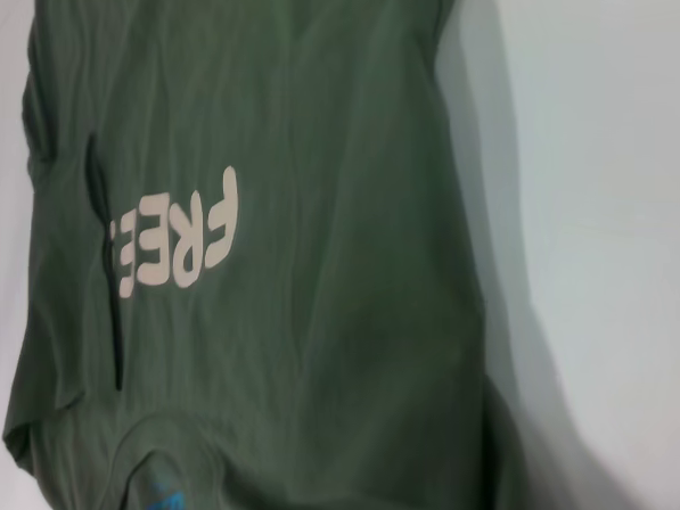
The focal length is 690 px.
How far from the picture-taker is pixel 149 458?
40.1 centimetres

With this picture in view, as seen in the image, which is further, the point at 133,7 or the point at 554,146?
the point at 133,7

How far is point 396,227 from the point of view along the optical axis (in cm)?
23.6

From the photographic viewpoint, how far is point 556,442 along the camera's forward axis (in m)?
0.195

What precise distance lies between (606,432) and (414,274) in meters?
0.076

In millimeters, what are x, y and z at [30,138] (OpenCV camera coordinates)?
(-255, -96, 577)

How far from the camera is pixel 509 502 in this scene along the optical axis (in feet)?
0.668

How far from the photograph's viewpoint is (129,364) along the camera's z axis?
427mm

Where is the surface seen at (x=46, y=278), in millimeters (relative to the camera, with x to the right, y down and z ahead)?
(-223, 18, 532)

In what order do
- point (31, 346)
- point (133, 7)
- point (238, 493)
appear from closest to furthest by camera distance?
point (238, 493) < point (133, 7) < point (31, 346)

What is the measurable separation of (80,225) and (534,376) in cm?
38.8

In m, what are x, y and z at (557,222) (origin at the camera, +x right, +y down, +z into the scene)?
(0.062, -0.009, 0.198)

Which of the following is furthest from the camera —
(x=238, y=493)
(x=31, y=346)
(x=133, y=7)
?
(x=31, y=346)

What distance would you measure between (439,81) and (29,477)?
0.524m

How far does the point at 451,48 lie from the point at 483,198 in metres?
0.055

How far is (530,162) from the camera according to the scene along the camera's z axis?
0.207 m

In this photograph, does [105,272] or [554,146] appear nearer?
[554,146]

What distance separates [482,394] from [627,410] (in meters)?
0.046

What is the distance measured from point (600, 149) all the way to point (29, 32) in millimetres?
619

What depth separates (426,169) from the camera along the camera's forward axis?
0.762 feet

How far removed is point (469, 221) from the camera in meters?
0.223

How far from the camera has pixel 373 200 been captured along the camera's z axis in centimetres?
24.4

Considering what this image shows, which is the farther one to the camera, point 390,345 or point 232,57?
point 232,57
